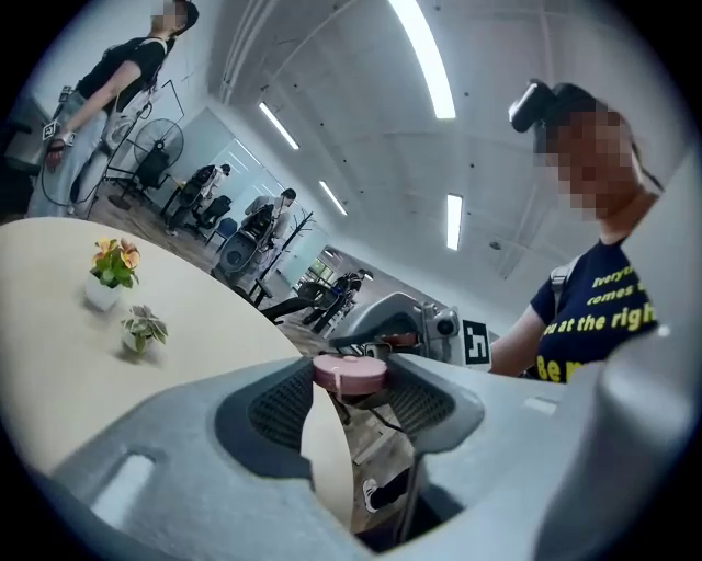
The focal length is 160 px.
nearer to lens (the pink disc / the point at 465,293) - The pink disc.
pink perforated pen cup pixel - Not in frame.
